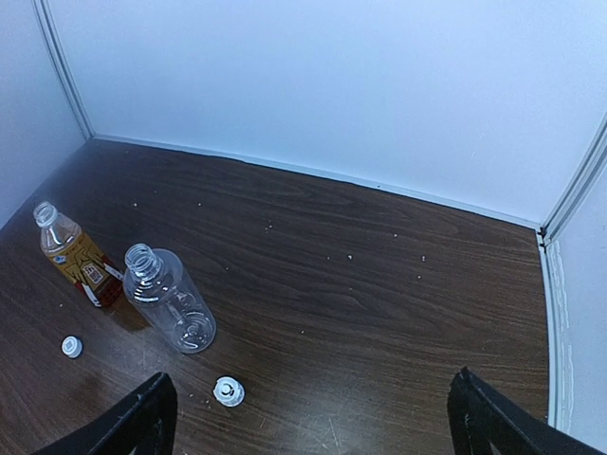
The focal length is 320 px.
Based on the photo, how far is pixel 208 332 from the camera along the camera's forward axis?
0.364 meters

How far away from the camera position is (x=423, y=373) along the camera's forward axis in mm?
349

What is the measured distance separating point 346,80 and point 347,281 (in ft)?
1.011

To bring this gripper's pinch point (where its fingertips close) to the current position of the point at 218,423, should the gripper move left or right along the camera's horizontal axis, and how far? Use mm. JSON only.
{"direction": "left", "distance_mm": 105}

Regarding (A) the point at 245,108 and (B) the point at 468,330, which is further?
(A) the point at 245,108

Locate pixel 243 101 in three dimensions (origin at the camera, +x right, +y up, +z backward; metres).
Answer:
(-0.120, 0.230, -0.561)

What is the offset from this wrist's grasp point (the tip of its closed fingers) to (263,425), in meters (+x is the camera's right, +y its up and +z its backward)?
(-0.053, -0.172, -0.223)

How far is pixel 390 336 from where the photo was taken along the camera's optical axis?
1.266 feet

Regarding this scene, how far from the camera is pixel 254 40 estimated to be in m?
0.466

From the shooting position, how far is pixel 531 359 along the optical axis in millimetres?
343

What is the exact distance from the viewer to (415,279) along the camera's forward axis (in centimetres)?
44.3

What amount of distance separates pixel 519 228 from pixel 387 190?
26.1 centimetres

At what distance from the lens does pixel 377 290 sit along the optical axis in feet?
1.420

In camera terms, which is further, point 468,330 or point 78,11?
point 78,11

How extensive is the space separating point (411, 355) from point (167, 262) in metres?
0.304

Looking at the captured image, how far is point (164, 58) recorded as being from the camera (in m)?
0.536

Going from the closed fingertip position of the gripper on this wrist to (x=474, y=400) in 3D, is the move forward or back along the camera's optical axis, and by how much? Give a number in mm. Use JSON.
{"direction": "back", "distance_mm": 17}

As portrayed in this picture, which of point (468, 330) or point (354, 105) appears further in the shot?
point (354, 105)

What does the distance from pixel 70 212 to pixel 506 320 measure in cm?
81.7

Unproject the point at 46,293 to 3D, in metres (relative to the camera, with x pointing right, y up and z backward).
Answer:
(-0.451, -0.117, -0.420)

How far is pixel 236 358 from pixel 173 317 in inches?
4.33

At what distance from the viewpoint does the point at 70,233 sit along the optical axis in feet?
1.067

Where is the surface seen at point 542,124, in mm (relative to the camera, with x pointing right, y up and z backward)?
(368, 158, -394)

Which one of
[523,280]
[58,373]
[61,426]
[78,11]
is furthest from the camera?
[78,11]

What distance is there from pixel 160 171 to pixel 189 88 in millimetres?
182

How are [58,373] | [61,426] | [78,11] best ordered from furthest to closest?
[78,11] > [58,373] > [61,426]

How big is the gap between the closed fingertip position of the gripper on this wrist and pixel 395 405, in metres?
0.298
